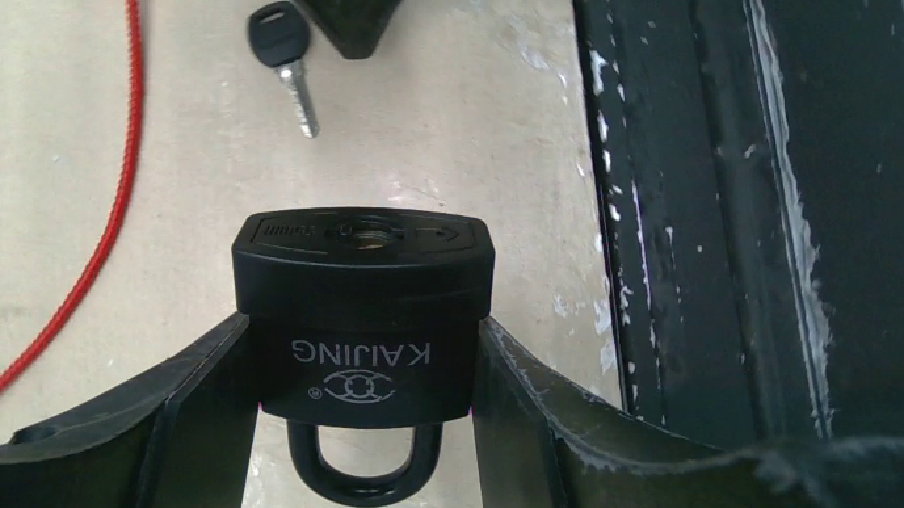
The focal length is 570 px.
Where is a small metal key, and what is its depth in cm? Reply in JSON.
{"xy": [278, 24], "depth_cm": 24.9}
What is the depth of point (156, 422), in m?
0.08
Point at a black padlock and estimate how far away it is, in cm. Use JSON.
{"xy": [362, 282], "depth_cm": 11.2}
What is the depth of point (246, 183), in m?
0.24
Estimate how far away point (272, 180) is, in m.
0.24
